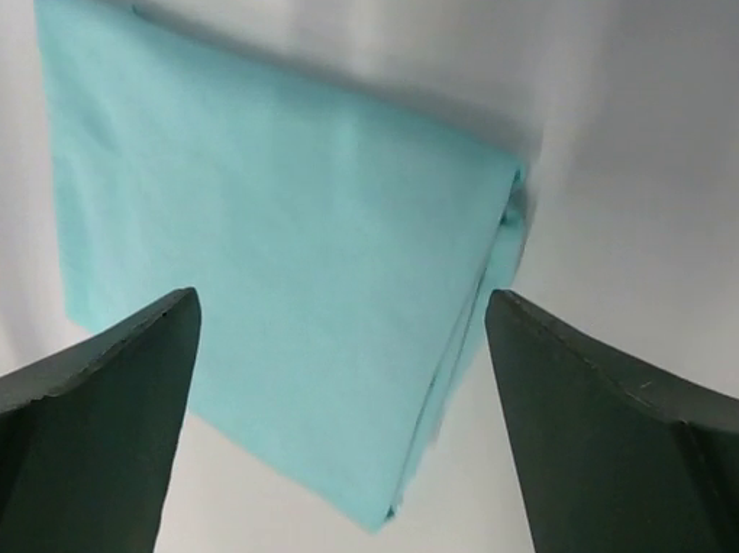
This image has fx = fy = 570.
(1) distance camera pixel (342, 180)
[meters]
Solution: Roughly 0.228 m.
(2) How far is the teal t-shirt at (278, 254) from where the picture was taken (meters)?
Solution: I'd estimate 0.258 m.
(3) What is the Euclidean distance between pixel (428, 503) and the teal t-shirt at (278, 254) (meters)?
Solution: Best guess: 0.139 m.
(4) Say the depth of pixel (394, 274). [meters]
Solution: 0.232 m, roughly.
(5) Let me check the distance from pixel (315, 3) to pixel (429, 388). [meters]
Solution: About 0.161 m apart.
(6) Please tell me the depth of pixel (429, 388) as seen from the camera. [meters]
Solution: I'd say 0.248 m.
